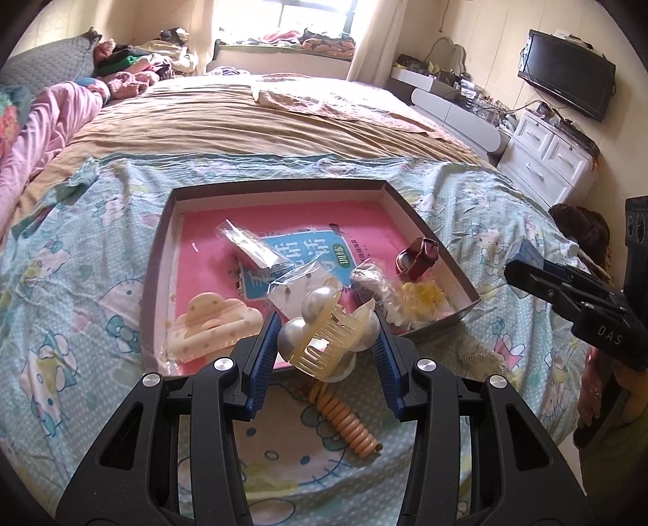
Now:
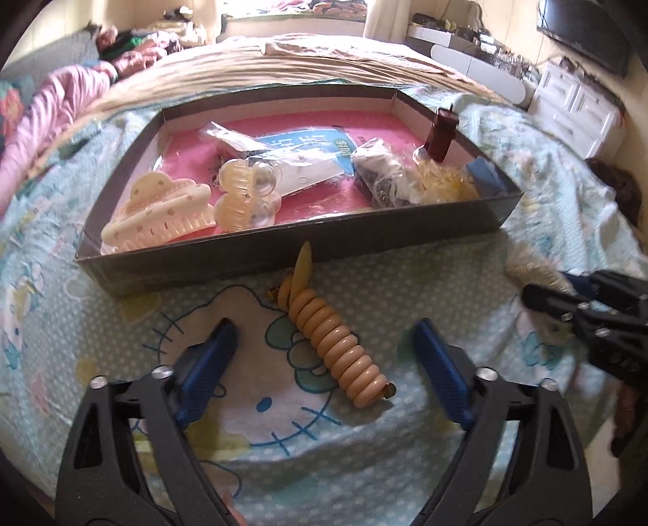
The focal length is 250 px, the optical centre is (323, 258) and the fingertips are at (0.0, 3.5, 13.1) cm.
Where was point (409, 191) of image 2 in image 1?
[395, 315]
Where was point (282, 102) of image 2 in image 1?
[284, 194]
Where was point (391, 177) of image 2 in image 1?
[383, 303]
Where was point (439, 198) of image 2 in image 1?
[415, 318]
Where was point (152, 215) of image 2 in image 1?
[216, 334]
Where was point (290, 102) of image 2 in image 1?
[291, 194]
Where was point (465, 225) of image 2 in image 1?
[432, 329]
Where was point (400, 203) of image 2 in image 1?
[388, 326]
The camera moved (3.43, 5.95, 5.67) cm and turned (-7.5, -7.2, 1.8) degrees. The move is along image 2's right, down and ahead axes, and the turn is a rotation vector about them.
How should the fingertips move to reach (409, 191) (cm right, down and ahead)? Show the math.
In image 1: (395, 315)
Lens distortion: too large to triangulate
Depth by eye ≈ 13.5 cm
Right of the camera ≈ 5.0 cm
Down from the camera ≈ -3.9 cm
Offset = (right, down, depth) - fingertips = (5.0, -3.9, 13.5) - (0.0, 3.5, 13.1) = (5.0, -7.4, 0.4) cm
Would closing now pinch that exact spot? no
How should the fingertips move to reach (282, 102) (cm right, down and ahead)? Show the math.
In image 1: (284, 194)
Lens distortion: too large to triangulate
Depth by eye ≈ 25.0 cm
Right of the camera ≈ -4.7 cm
Down from the camera ≈ -18.3 cm
Offset = (right, down, depth) - fingertips = (-4.7, -18.3, 25.0) - (0.0, 3.5, 13.1) = (-4.7, -21.8, 11.9) cm
Would closing now pinch that exact spot? no
